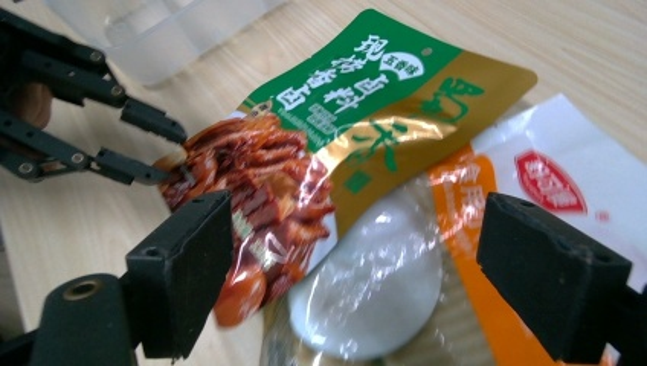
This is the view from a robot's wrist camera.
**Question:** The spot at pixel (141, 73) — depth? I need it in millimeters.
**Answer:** 271

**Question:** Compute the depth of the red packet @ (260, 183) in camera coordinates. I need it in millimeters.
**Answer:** 206

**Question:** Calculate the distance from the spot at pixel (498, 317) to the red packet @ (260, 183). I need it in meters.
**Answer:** 0.143

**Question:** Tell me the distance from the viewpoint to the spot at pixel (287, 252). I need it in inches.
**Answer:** 7.0

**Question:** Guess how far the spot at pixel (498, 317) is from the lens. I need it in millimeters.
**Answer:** 139

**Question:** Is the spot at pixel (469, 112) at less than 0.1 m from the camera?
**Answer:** No

